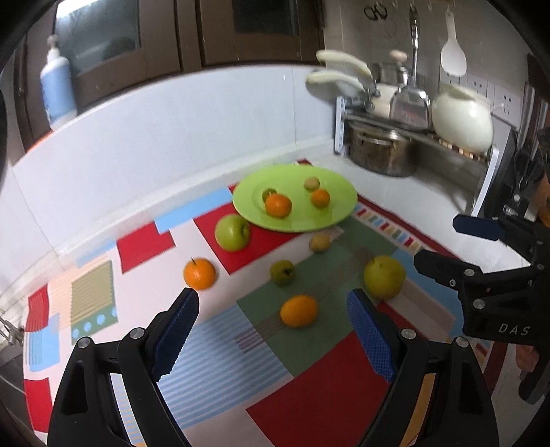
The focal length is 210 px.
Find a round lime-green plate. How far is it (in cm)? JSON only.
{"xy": [339, 203], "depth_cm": 34.6}
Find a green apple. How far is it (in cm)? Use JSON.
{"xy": [232, 232], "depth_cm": 26.8}
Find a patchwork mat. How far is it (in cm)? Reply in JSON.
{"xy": [329, 395], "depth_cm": 14.5}
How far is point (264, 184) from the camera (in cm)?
41.2
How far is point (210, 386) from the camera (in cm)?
15.7
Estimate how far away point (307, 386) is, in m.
0.154
